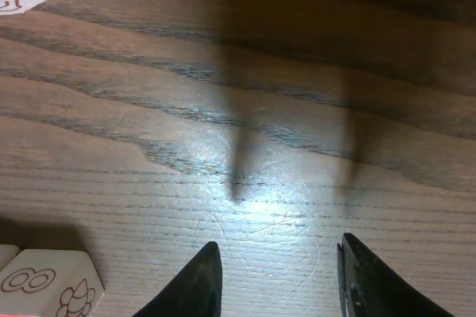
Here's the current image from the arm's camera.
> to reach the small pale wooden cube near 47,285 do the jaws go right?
No.
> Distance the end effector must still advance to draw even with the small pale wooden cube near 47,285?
~0.4 in.
